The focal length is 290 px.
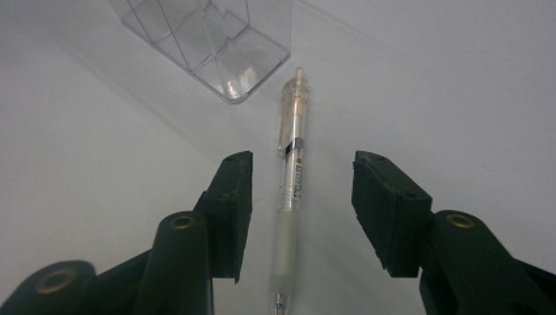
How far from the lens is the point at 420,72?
0.19 metres

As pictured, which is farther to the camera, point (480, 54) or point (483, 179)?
point (480, 54)

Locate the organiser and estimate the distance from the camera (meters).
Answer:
(211, 40), 0.206 meters

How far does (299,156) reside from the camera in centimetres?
16.2

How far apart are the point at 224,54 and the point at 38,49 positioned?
138 mm

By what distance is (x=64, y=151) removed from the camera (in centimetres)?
17.2

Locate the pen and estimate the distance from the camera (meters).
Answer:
(293, 172), 0.157 meters

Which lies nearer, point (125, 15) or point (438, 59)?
point (438, 59)

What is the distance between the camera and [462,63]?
0.629ft

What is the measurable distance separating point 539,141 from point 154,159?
228 millimetres

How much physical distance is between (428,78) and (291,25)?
0.10 meters

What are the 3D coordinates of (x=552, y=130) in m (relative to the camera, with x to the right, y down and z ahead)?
(0.164, -0.016, 0.169)

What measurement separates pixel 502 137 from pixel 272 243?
150 millimetres

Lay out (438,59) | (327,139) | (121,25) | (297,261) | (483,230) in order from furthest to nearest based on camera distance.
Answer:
(121,25)
(438,59)
(327,139)
(297,261)
(483,230)

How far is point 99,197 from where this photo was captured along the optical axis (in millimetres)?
160

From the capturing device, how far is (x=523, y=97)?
0.18 metres

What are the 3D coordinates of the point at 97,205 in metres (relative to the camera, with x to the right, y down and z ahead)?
(-0.100, 0.027, 0.158)

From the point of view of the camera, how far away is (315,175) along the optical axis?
0.16 m

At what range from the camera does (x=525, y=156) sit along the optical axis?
16.4 centimetres
